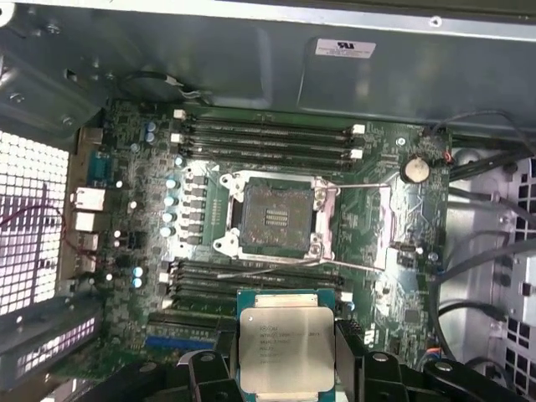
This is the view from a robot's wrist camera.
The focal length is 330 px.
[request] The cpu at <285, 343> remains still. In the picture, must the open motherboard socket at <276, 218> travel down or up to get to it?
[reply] down
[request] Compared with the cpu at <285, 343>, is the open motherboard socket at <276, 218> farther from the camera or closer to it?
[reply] farther
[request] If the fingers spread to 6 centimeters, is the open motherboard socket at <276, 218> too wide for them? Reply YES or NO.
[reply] YES
